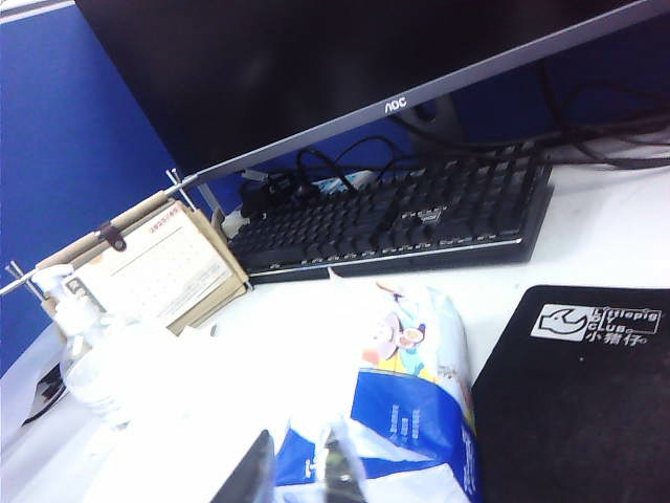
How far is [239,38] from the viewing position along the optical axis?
50.1 cm

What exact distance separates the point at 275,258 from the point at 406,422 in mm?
360

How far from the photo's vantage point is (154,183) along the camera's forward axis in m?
0.851

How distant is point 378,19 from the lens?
0.441 meters

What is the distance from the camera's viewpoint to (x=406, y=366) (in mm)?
265

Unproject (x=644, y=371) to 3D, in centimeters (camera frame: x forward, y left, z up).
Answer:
(26.7, -16.9, -6.8)

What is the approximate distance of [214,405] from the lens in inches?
16.53

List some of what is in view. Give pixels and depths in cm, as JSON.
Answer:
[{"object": "dispenser", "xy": [82, 316], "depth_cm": 41.4}]

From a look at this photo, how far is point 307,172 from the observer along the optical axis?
71.0 cm

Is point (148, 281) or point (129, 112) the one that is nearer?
point (148, 281)

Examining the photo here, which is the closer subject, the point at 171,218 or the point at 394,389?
the point at 394,389

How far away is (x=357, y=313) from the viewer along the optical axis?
29.8cm

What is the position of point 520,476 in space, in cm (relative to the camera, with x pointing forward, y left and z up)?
(24.7, -9.3, -11.7)

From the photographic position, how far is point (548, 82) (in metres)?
0.509

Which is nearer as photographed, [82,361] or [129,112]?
[82,361]

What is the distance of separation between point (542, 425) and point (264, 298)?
0.362 m

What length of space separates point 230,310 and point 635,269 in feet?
1.369

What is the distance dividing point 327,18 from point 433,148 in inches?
7.77
